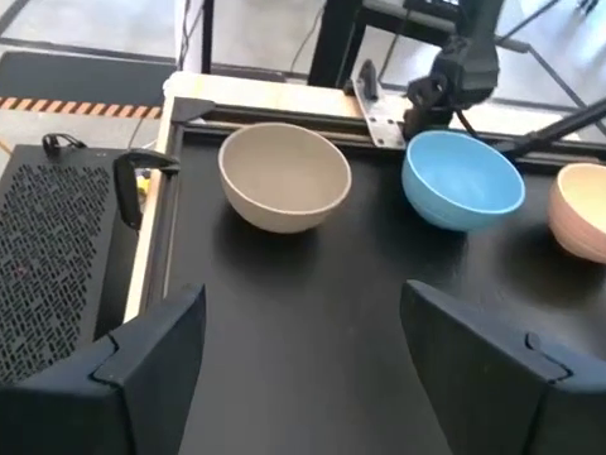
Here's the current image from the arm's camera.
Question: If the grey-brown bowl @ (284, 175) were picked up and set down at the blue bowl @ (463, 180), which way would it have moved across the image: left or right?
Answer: Right.

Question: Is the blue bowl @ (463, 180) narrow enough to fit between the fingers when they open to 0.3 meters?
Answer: Yes.

